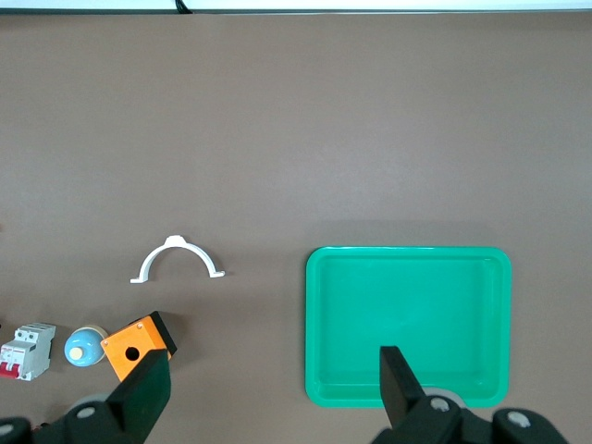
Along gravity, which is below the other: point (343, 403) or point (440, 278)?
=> Point (440, 278) is lower.
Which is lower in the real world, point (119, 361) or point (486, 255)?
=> Point (486, 255) is lower.
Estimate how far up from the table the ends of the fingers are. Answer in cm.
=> I'd estimate 43.6 cm.
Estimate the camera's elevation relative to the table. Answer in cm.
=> The camera is at 59.8 cm.
